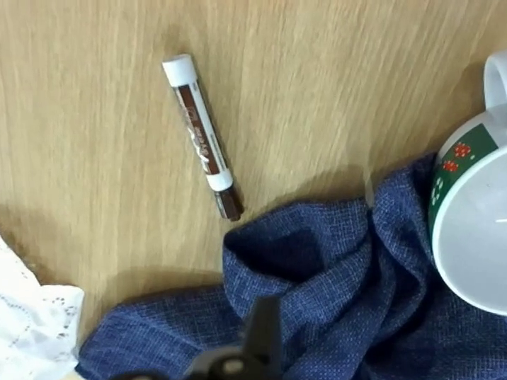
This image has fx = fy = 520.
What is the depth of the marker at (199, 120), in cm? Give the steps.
Actual size ≈ 11.7 cm
Endpoints: (174, 56), (238, 219)
Size in pixels = √((238 − 174)² + (219 − 56)²) = 175 px
Distance from the camera = focal length × actual size ÷ size in pixels = 520 × 11.7 ÷ 175 = 34.8 cm
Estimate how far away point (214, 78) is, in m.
0.339
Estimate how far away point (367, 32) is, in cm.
31.6
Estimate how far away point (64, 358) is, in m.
0.480
